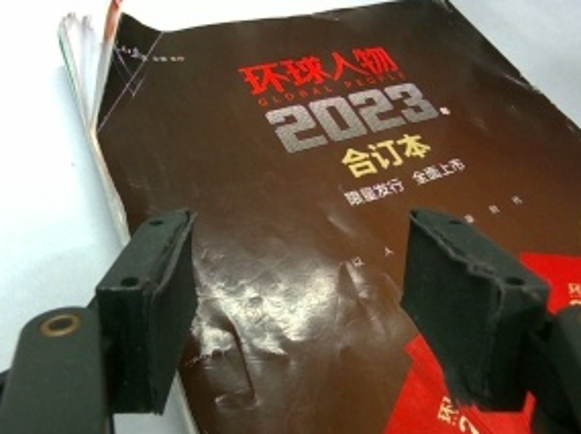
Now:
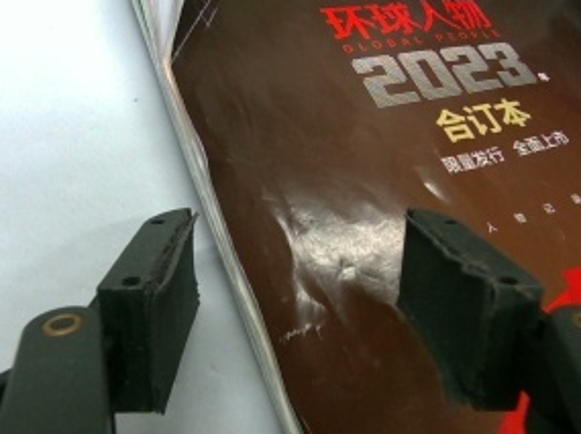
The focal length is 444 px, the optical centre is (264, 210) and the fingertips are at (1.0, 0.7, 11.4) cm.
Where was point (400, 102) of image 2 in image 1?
[309, 146]
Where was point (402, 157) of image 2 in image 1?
[308, 195]
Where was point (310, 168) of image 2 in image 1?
[223, 212]
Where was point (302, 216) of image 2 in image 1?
[214, 255]
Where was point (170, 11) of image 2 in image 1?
[95, 86]
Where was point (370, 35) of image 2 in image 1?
[283, 88]
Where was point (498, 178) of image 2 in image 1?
[397, 206]
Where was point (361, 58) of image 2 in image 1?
[275, 109]
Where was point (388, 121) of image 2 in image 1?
[296, 164]
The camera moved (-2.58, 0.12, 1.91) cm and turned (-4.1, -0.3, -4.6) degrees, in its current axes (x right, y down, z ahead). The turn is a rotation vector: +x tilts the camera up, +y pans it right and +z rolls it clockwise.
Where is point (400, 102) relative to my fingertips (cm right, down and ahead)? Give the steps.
Match in image 1: (309, 146)
Lens distortion: small
Without the rotation = (309, 146) rotated by (4.1, 0.3, 4.6) degrees = (318, 117)
Parallax in x = 318 - 400 = -82 px
Pixels from centre = 318 - 264 = 54 px
Depth = (focal length * move right - pixels from centre * move ahead) / parallax = (444 * (-2.58) - 54 * 1.91) / (-82) = (-1145.52 - 103.14) / (-82) = -1248.66 / (-82) = 15.2 cm
Right of the camera = (x - centre x) * depth / focal length = (400 - 264) * 15.2 / 444 = 4.7 cm
Down from the camera = (y - centre y) * depth / focal length = (102 - 210) * 15.2 / 444 = -3.7 cm
Offset = (right, down, depth) - fingertips = (4.7, -3.7, 15.2) - (1.0, 0.7, 11.4) = (3.7, -4.4, 3.8) cm
Between the fingers? no
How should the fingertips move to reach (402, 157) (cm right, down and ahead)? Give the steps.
Match in image 1: (308, 195)
Lens distortion: small
Without the rotation = (308, 195) rotated by (4.1, 0.3, 4.6) degrees = (313, 167)
Parallax in x = 313 - 402 = -89 px
Pixels from centre = 313 - 264 = 49 px
Depth = (focal length * move right - pixels from centre * move ahead) / parallax = (444 * (-2.58) - 49 * 1.91) / (-89) = (-1145.52 - 93.59) / (-89) = -1239.11 / (-89) = 13.9 cm
Right of the camera = (x - centre x) * depth / focal length = (402 - 264) * 13.9 / 444 = 4.3 cm
Down from the camera = (y - centre y) * depth / focal length = (157 - 210) * 13.9 / 444 = -1.7 cm
Offset = (right, down, depth) - fingertips = (4.3, -1.7, 13.9) - (1.0, 0.7, 11.4) = (3.3, -2.4, 2.5) cm
Between the fingers? no
